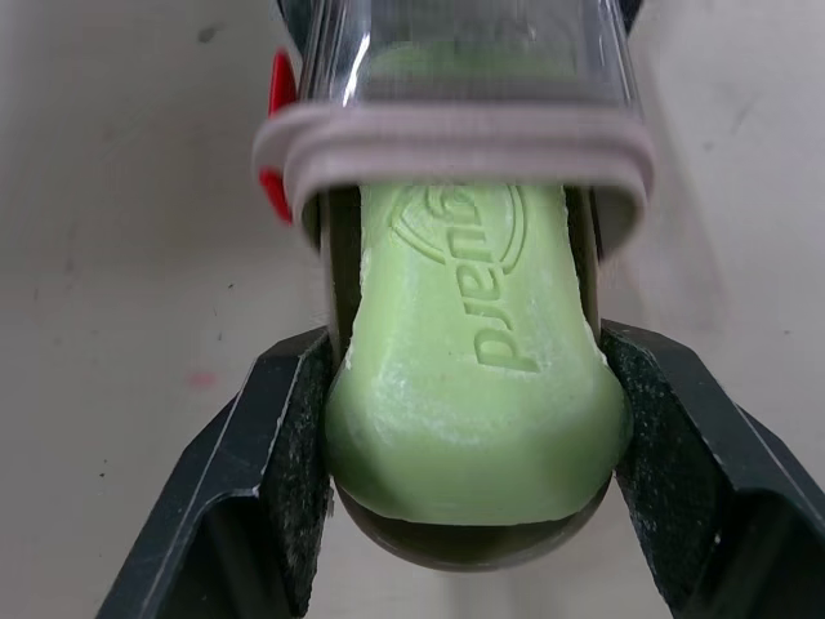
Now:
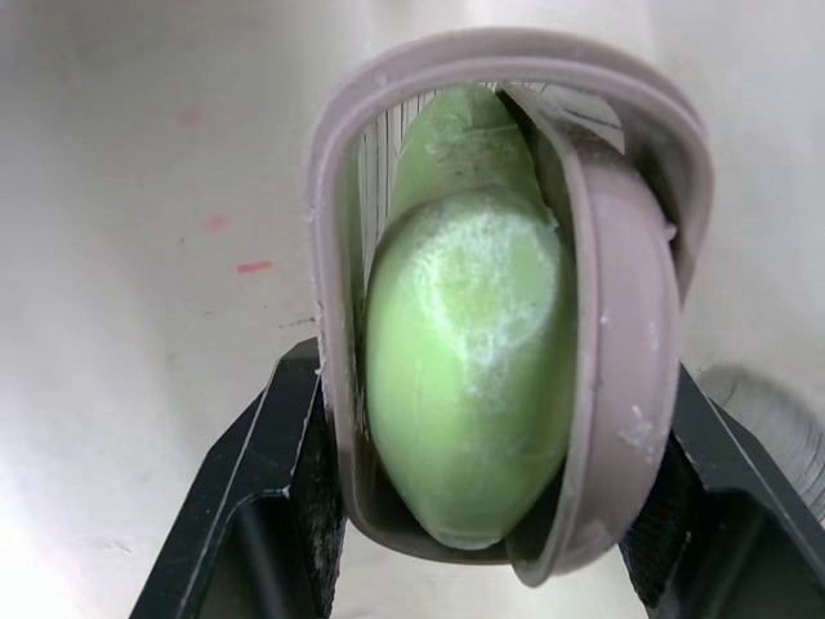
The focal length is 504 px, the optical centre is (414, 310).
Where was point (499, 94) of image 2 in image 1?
moved
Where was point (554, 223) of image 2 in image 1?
moved
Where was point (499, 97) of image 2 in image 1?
moved
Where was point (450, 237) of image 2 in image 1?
moved
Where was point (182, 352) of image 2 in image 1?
out of view
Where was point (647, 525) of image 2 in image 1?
on the gripper
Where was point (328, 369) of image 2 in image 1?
moved
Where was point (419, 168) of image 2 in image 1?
moved
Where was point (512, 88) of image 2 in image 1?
moved
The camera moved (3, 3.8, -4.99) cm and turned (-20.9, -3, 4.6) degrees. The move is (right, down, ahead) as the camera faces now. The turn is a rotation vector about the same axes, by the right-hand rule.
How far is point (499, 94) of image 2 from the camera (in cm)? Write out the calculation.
Match in image 1: it moved, so can't triangulate
Depth: about 7.8 cm
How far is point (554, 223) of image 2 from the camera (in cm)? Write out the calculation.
Match in image 1: it moved, so can't triangulate
Depth: about 5.7 cm
